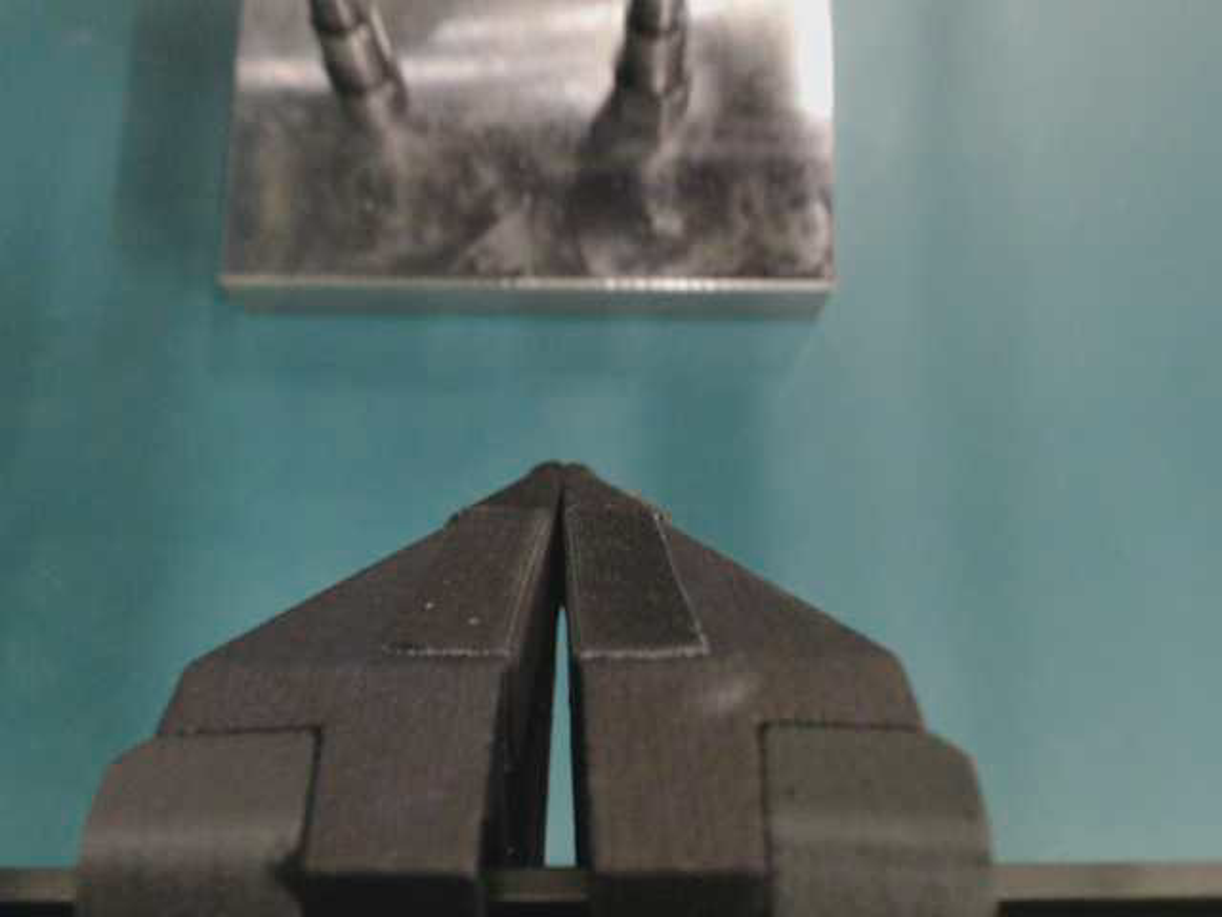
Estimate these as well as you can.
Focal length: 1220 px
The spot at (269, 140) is 23 mm above the table.
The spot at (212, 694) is 235 mm above the table.
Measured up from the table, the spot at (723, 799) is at 239 mm.
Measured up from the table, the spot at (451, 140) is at 23 mm.
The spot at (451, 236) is 23 mm above the table.
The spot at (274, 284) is 21 mm above the table.
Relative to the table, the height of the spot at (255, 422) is 0 mm.
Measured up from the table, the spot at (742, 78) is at 23 mm.
